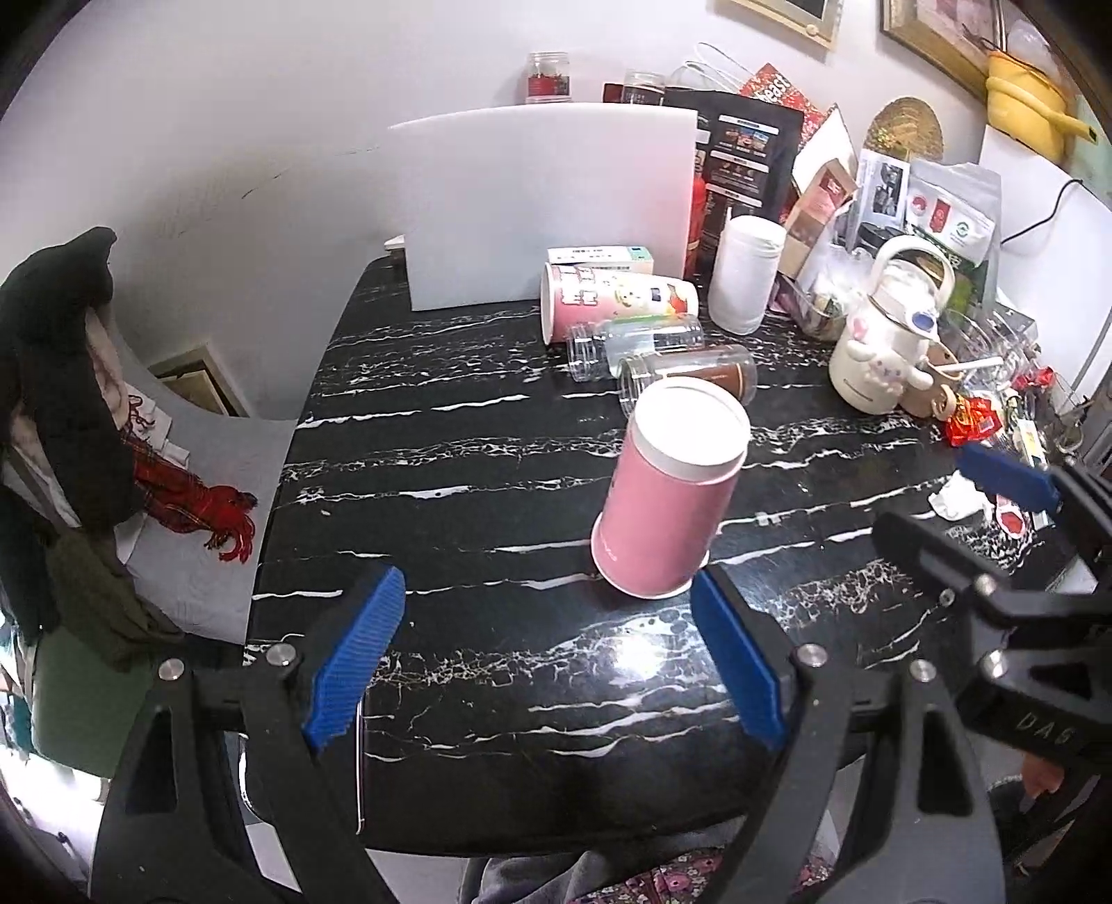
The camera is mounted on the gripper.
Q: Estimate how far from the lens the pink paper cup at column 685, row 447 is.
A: Approx. 7.6 in.
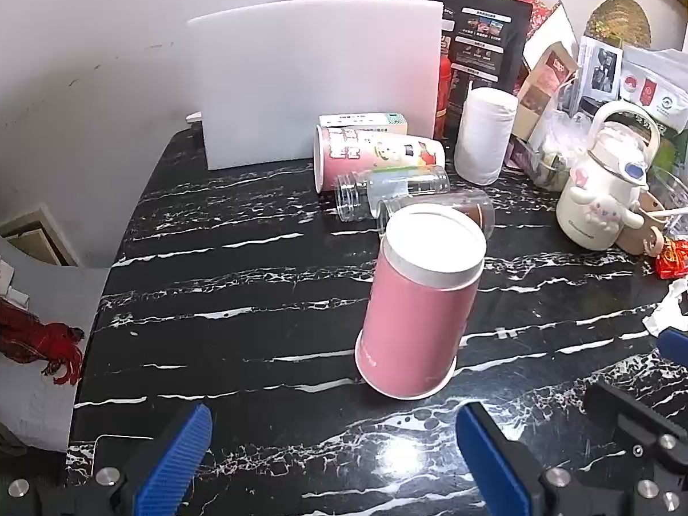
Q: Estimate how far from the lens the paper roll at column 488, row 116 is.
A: Approx. 15.1 in.
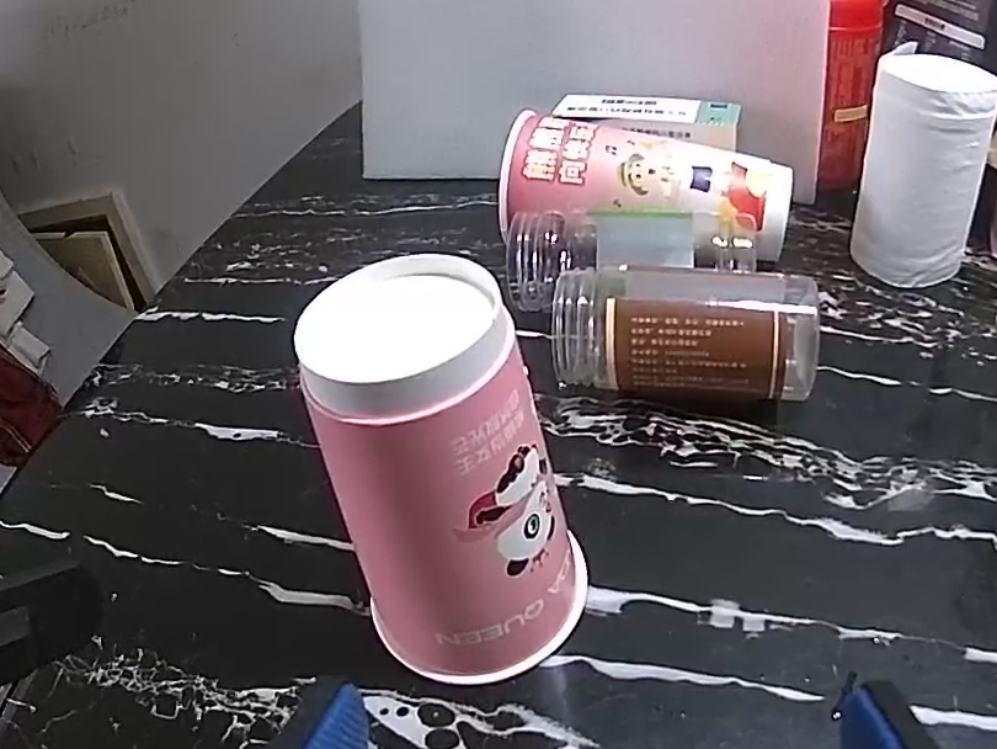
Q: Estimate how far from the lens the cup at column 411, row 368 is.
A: Approx. 7.4 in.
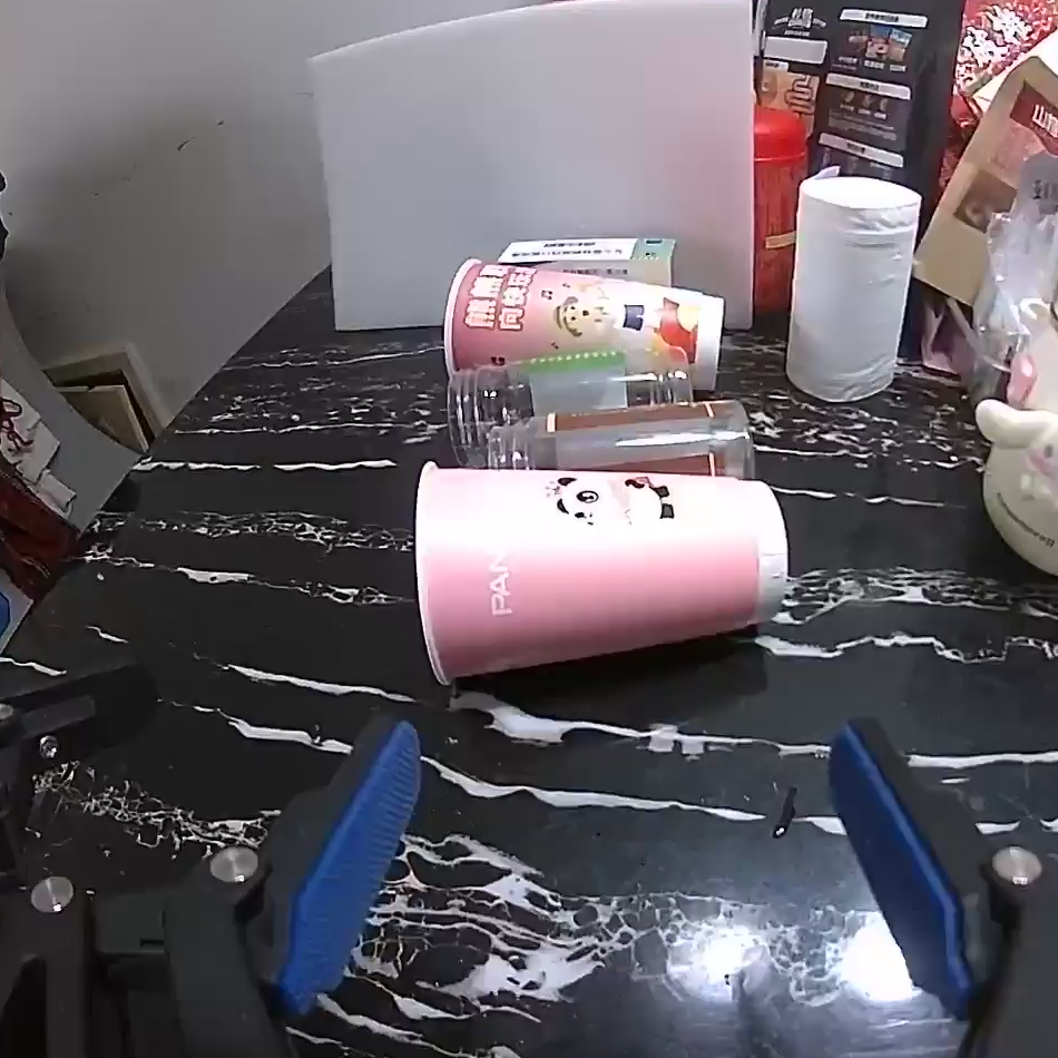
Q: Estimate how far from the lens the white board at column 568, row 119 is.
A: Approx. 16.4 in.
